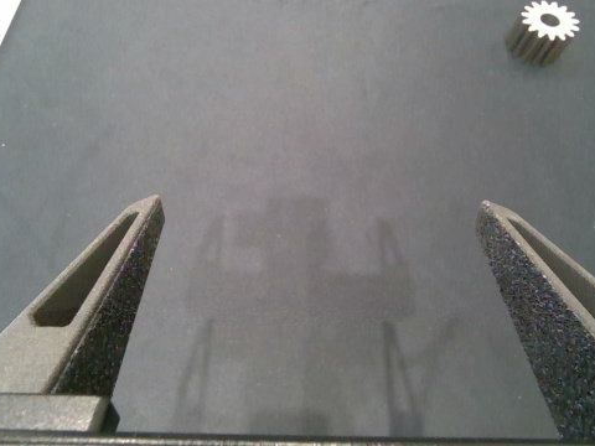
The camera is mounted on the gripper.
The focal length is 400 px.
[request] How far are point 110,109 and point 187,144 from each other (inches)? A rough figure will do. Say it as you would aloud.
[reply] Three inches.
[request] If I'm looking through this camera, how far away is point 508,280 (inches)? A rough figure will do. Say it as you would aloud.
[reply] Four inches.
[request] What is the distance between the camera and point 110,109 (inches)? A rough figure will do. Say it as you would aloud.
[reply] Twelve inches.
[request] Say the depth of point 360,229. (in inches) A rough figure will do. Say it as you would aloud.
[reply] Ten inches.
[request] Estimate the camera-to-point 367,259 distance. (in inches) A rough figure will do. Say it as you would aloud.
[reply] Ten inches.
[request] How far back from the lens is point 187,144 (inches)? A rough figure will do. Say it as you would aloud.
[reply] Eleven inches.
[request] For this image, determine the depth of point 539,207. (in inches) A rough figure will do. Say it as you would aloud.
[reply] Eleven inches.
